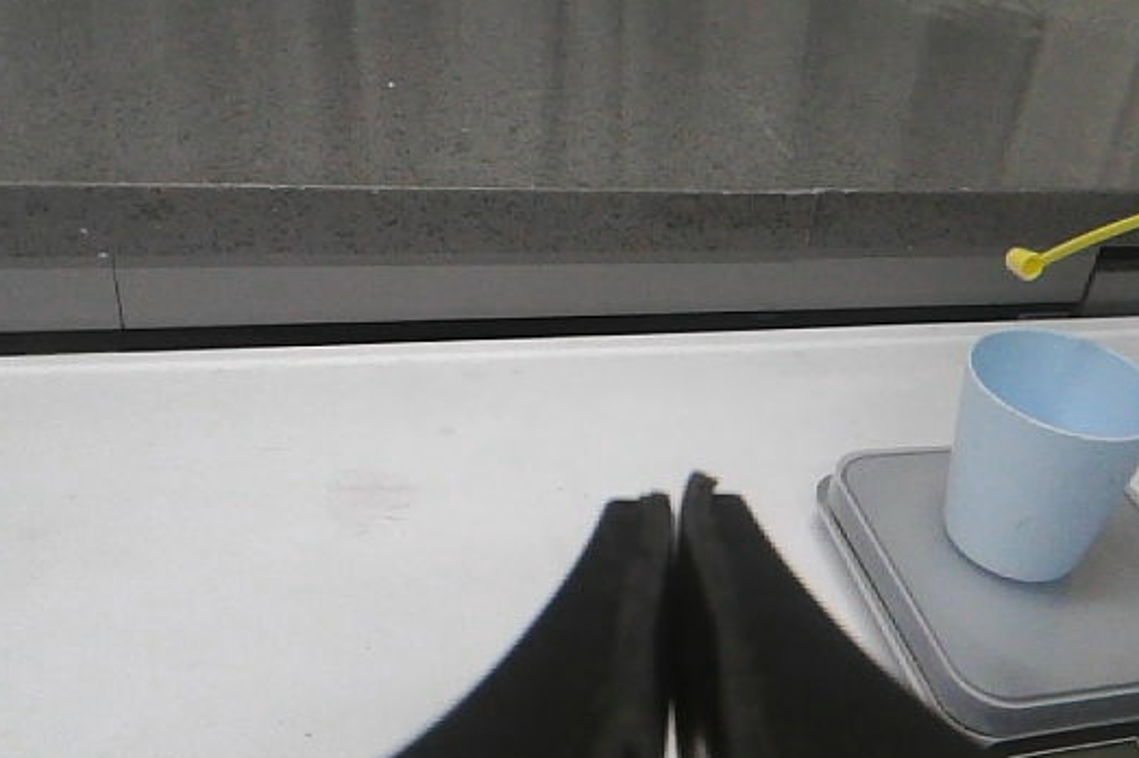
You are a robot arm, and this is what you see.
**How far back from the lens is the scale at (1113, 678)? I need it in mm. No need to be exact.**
roughly 401mm

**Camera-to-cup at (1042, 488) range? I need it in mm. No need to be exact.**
roughly 404mm

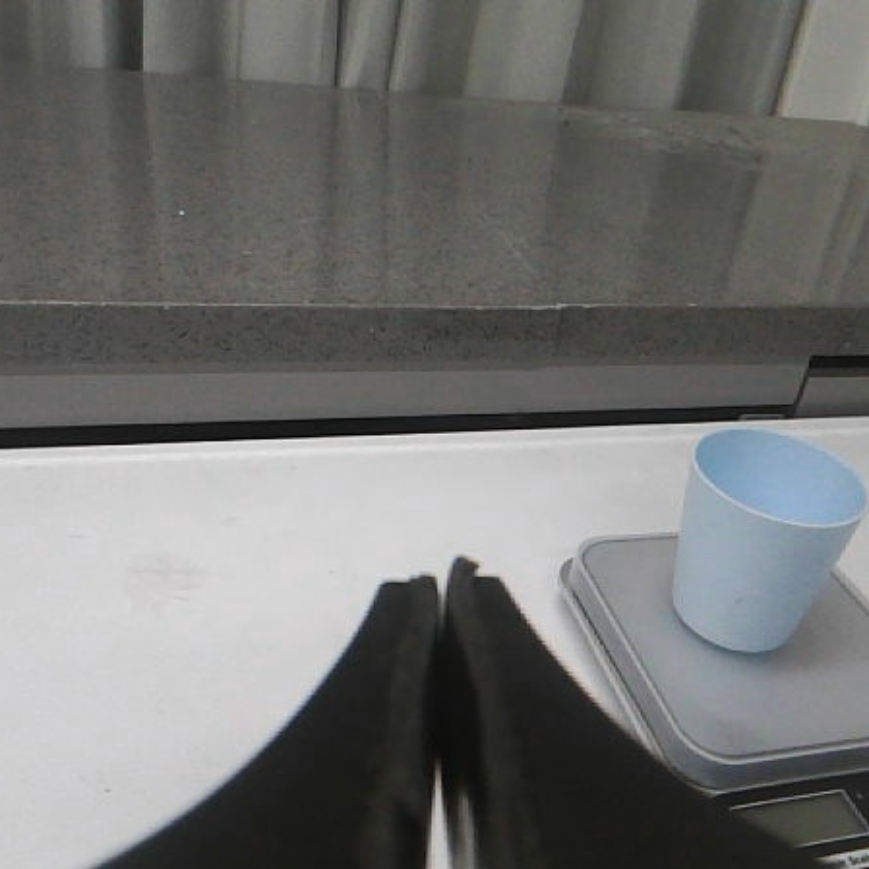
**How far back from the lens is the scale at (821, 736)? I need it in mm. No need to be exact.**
roughly 402mm

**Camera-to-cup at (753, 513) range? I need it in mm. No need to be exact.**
roughly 390mm

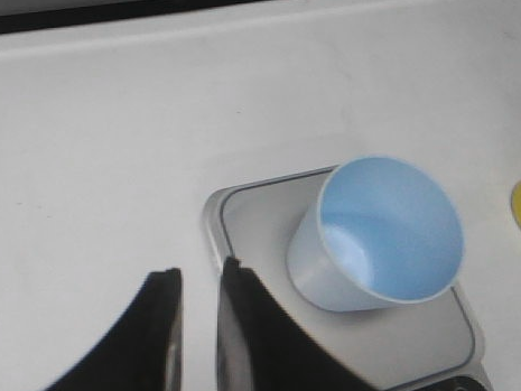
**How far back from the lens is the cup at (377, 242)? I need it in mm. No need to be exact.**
roughly 330mm

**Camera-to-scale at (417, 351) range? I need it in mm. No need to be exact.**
roughly 331mm

